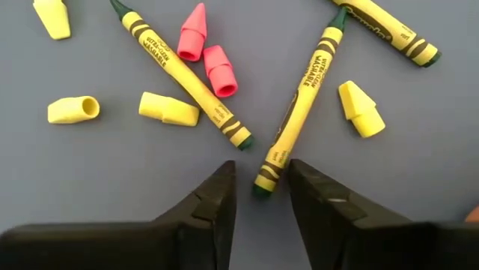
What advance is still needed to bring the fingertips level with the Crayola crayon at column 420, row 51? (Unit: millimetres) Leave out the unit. 17
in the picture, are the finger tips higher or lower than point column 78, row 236 higher
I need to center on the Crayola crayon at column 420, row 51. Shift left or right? right
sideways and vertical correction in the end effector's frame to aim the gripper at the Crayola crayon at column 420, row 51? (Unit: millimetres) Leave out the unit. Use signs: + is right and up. 69, 53
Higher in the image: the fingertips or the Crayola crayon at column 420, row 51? the Crayola crayon at column 420, row 51
